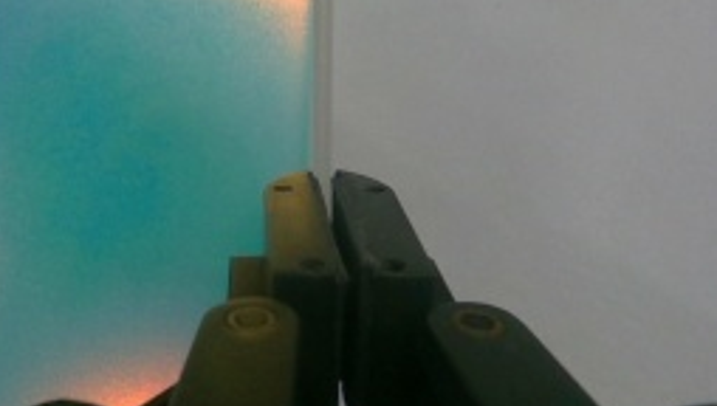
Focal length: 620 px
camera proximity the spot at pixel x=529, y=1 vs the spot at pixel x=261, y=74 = the spot at pixel x=261, y=74
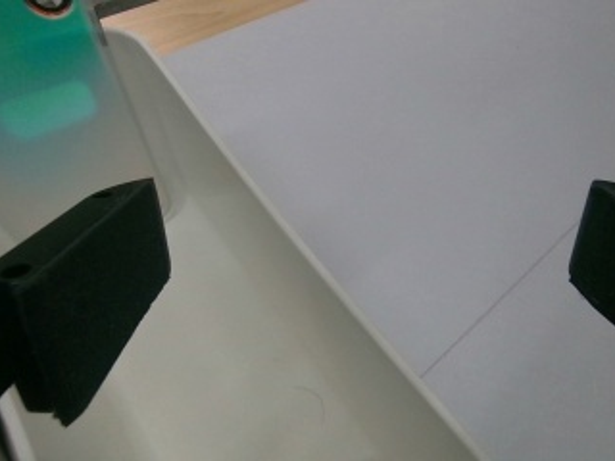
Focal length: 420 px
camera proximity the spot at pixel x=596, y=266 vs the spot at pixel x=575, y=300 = the spot at pixel x=596, y=266
